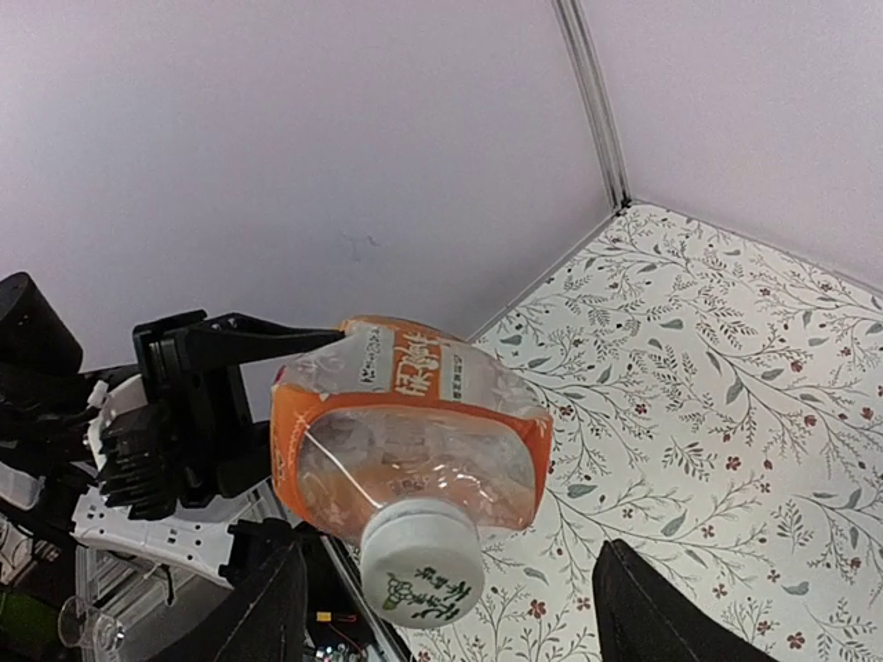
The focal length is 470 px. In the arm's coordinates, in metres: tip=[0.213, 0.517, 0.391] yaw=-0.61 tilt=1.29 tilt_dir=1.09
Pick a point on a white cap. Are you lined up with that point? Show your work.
White cap: pixel (421, 550)
Going straight down, the gripper lands at: (466, 579)
Offset right in the image ~ -0.008 m
Offset up in the image ~ 0.006 m
Image right, in the arm's axes = (cos(yaw), sin(yaw)) = (cos(-0.61), sin(-0.61)) = (0.820, -0.573)
Image up, in the arm's axes = (-sin(yaw), cos(yaw)) = (0.573, 0.820)
Move = offset right * image right + offset up * image up = -0.008 * (0.820, -0.573) + 0.006 * (0.573, 0.820) = (-0.003, 0.010) m
Goal = tip + move = (0.213, 0.517) + (-0.003, 0.010) = (0.210, 0.527) m
Distance to move = sqrt((-0.003)**2 + 0.010**2) = 0.010 m
Lined up (within 0.02 m)? 0.010 < 0.02, so yes
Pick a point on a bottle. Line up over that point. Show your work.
Bottle: pixel (411, 442)
Going straight down, the gripper lands at: (466, 579)
Offset right in the image ~ -0.019 m
Offset up in the image ~ 0.049 m
Image right, in the arm's axes = (cos(yaw), sin(yaw)) = (cos(-0.61), sin(-0.61)) = (0.820, -0.573)
Image up, in the arm's axes = (-sin(yaw), cos(yaw)) = (0.573, 0.820)
Move = offset right * image right + offset up * image up = -0.019 * (0.820, -0.573) + 0.049 * (0.573, 0.820) = (0.012, 0.051) m
Goal = tip + move = (0.213, 0.517) + (0.012, 0.051) = (0.225, 0.568) m
Distance to move = sqrt(0.012**2 + 0.051**2) = 0.052 m
Lined up to begin with (within 0.02 m)? 0.052 >= 0.02, so no
